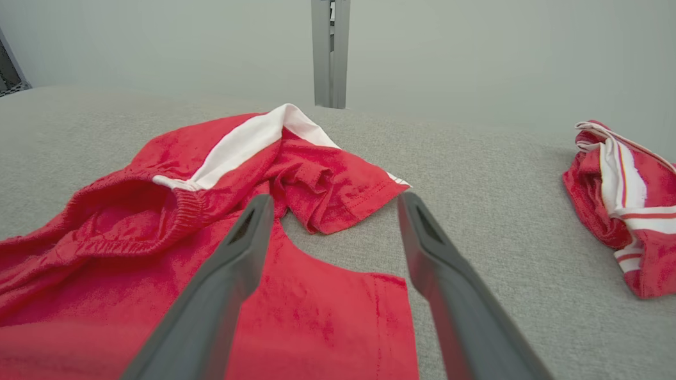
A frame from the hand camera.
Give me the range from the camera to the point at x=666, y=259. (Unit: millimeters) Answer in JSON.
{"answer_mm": 203}
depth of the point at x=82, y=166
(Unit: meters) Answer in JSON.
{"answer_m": 0.294}
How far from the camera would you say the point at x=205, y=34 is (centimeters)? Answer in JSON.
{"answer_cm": 71.6}
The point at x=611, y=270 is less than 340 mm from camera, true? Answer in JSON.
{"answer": true}
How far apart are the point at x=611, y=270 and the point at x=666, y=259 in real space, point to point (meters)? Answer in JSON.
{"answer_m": 0.031}
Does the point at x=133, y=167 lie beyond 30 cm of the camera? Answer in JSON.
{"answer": false}
